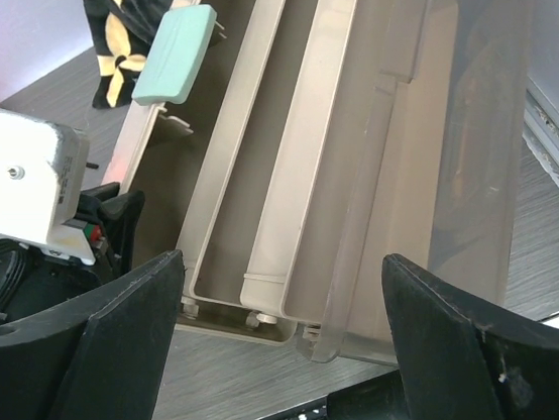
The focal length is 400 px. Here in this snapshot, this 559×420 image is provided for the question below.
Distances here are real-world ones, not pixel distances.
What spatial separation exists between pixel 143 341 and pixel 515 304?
14.84 inches

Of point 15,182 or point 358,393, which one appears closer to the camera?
point 15,182

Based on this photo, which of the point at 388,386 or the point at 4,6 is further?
the point at 4,6

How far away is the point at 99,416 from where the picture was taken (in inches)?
3.37

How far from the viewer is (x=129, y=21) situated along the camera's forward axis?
59.5cm

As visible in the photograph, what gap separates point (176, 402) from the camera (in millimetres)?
462

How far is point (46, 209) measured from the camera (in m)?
0.155

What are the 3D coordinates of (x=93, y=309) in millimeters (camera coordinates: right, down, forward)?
(-42, 23, 90)

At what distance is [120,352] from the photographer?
96 millimetres

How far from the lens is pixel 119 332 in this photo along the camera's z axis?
95 millimetres

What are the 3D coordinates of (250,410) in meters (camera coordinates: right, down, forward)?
(-0.031, 0.219, 0.429)

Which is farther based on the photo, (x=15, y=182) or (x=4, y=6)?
(x=4, y=6)

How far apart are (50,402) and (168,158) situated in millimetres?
284

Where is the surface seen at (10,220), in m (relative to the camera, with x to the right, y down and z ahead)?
(-0.104, 0.004, 0.154)

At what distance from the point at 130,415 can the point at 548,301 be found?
0.395 meters

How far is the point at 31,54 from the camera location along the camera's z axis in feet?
2.497

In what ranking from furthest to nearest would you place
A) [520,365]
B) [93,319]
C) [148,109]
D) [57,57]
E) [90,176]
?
[57,57] → [90,176] → [148,109] → [93,319] → [520,365]

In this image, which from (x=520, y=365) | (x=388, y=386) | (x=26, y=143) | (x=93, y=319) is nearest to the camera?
(x=520, y=365)

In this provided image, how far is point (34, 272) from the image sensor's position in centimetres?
19.5

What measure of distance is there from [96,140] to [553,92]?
655 millimetres

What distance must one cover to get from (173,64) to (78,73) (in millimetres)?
543

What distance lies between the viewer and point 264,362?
440mm

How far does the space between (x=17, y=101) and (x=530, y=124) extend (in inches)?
34.64
